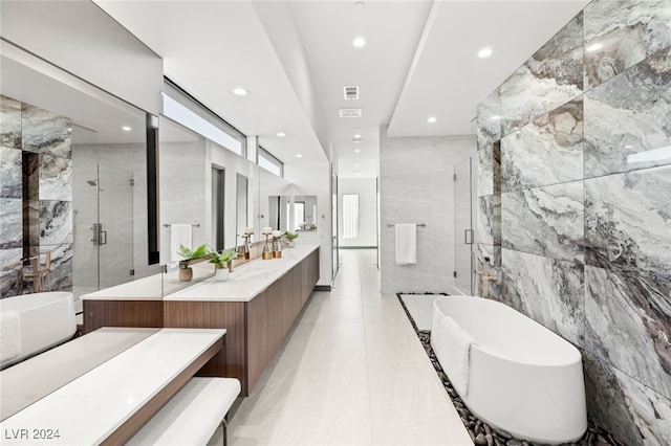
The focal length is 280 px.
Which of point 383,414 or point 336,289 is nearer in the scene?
point 383,414

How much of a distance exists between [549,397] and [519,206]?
1.48m

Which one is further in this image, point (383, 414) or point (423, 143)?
point (423, 143)

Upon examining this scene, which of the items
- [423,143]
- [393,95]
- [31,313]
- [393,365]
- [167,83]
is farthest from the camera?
[423,143]

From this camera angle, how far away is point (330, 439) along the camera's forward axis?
1.61m

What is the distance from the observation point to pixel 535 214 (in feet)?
7.43

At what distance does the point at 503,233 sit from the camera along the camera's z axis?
2.71 meters

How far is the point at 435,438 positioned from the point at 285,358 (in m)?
1.37

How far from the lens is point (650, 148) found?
1399 mm

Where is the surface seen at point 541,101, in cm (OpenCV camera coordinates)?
(161, -95, 222)

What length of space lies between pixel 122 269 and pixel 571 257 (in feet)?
8.93

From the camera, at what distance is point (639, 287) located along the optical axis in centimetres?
145

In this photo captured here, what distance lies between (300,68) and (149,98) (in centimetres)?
130

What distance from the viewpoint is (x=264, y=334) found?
2.01 metres

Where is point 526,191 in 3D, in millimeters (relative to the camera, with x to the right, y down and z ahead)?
(1591, -266, 2369)

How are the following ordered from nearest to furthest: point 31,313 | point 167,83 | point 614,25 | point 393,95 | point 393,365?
1. point 31,313
2. point 614,25
3. point 167,83
4. point 393,365
5. point 393,95

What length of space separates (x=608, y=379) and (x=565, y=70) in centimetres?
199

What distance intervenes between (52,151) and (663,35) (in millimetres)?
2679

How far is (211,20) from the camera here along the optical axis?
1.42 metres

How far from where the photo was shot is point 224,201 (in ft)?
8.52

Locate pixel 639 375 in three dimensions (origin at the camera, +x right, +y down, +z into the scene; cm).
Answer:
(155, 78, 146)

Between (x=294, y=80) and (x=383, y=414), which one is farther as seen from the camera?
(x=294, y=80)

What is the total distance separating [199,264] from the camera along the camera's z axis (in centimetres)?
221
